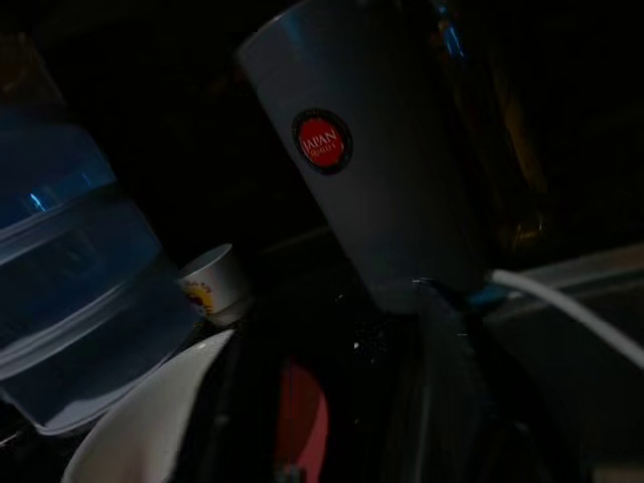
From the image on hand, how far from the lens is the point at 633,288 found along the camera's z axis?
0.282 meters

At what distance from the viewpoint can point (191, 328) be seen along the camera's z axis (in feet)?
1.599

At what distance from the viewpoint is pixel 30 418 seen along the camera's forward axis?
44.7cm

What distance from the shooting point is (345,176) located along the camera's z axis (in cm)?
28.9

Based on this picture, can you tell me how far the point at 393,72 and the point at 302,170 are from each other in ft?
0.311

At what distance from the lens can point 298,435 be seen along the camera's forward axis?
0.793 feet

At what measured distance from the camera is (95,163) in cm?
48.1

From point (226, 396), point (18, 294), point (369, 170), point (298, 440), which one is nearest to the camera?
point (226, 396)

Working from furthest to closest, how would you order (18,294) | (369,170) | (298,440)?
1. (18,294)
2. (369,170)
3. (298,440)

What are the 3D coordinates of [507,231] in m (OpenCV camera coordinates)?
(0.154, 0.001, 0.336)

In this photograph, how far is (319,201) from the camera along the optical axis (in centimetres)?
32.5

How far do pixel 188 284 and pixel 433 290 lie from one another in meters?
0.421

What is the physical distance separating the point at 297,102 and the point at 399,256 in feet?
0.437

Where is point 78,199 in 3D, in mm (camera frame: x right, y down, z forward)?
(-254, -32, 426)

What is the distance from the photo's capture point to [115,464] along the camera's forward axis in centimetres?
27.0

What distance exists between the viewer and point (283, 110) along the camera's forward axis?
29.3cm

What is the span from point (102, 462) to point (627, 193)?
0.432m

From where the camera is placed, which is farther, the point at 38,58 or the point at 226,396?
the point at 38,58

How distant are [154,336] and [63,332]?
0.105 meters

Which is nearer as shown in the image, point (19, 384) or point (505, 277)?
point (505, 277)

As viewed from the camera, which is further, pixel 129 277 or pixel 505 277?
pixel 129 277

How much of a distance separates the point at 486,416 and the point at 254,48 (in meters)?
0.277

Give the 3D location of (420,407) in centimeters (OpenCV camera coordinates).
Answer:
(6.5, 11.7, 26.8)
